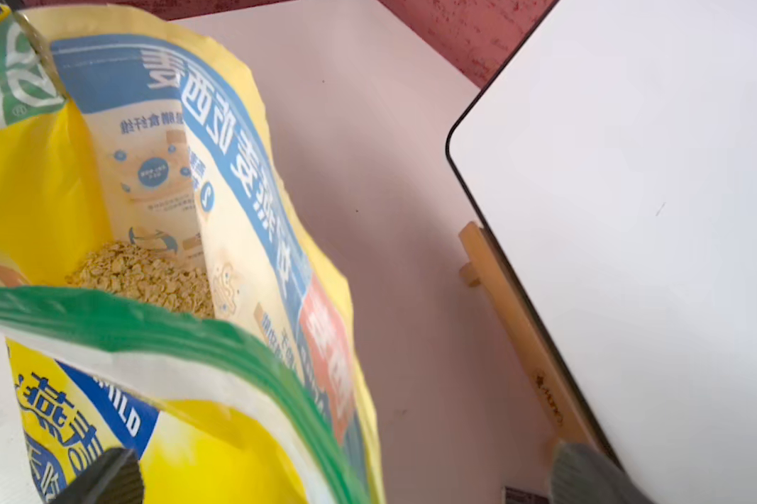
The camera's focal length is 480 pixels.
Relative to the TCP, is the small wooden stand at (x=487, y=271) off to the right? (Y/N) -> Y.
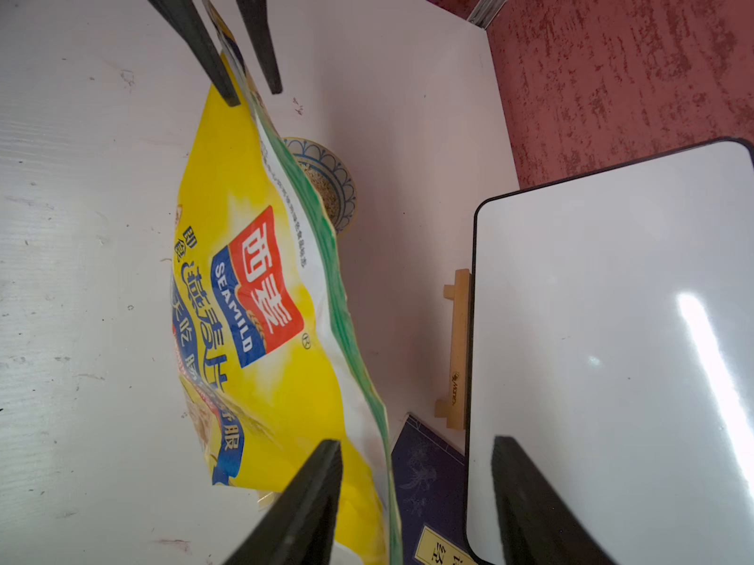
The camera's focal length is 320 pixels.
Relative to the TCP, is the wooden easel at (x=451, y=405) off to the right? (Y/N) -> Y.
